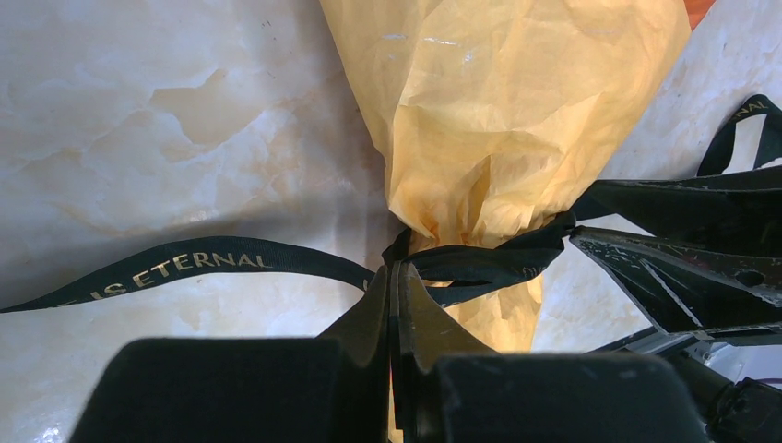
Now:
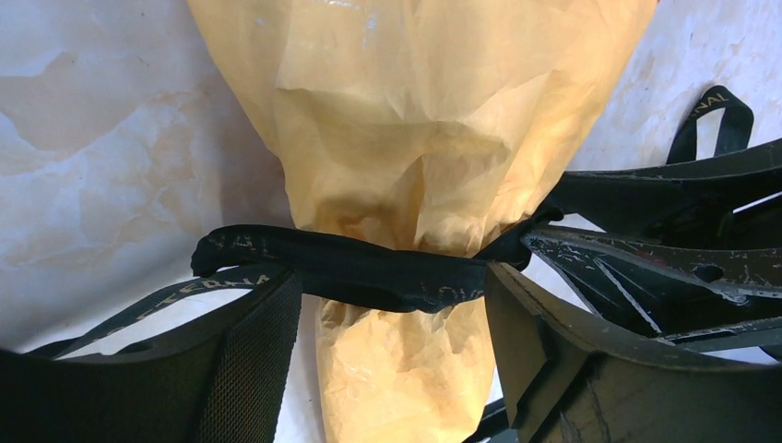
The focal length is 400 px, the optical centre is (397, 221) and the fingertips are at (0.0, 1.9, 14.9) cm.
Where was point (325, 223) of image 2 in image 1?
[409, 208]
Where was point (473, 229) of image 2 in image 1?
[523, 215]
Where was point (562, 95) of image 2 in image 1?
[606, 109]
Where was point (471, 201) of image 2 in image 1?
[526, 193]
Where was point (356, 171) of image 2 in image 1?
[438, 165]
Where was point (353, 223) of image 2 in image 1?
[429, 208]
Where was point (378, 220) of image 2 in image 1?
[448, 204]
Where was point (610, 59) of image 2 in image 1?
[648, 80]
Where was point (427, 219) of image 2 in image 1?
[489, 205]
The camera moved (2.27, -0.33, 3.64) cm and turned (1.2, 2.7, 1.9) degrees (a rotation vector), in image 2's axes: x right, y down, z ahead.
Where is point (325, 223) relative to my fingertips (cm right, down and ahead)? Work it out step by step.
In image 1: (409, 208)
Lens distortion: small
Corrected for the turn = (409, 208) rotated by (-1.2, -2.7, -1.9) degrees = (390, 216)
Disparity in x = 390 - 325 = 65 px
Pixels from centre = 390 - 397 = -7 px
Depth = (focal length * move right - pixels from centre * move ahead) / disparity = (400 * 2.27 - (-7) * 3.64) / 65 = (908 - (-25.48)) / 65 = 933.48 / 65 = 14.4 cm
Right of the camera = (x - centre x) * depth / focal length = (325 - 397) * 14.4 / 400 = -2.6 cm
Down from the camera = (y - centre y) * depth / focal length = (223 - 221) * 14.4 / 400 = 0.1 cm
Offset = (right, down, depth) - fingertips = (-2.6, 0.1, 14.4) - (0.0, 1.9, 14.9) = (-2.6, -1.8, -0.5) cm
Between the fingers? maybe
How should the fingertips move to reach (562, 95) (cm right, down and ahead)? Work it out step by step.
In image 1: (606, 109)
Lens distortion: small
Corrected for the turn = (606, 109) rotated by (-1.2, -2.7, -1.9) degrees = (578, 114)
Disparity in y = 114 - 95 = 19 px
Pixels from centre = 114 - 221 = -107 px
Depth = (focal length * move down - pixels from centre * move ahead) / disparity = (400 * (-0.33) - (-107) * 3.64) / 19 = (-132 - (-389.48)) / 19 = 257.48 / 19 = 13.6 cm
Right of the camera = (x - centre x) * depth / focal length = (562 - 397) * 13.6 / 400 = 5.6 cm
Down from the camera = (y - centre y) * depth / focal length = (95 - 221) * 13.6 / 400 = -4.3 cm
Offset = (right, down, depth) - fingertips = (5.6, -4.3, 13.6) - (0.0, 1.9, 14.9) = (5.6, -6.2, -1.3) cm
Between the fingers? no
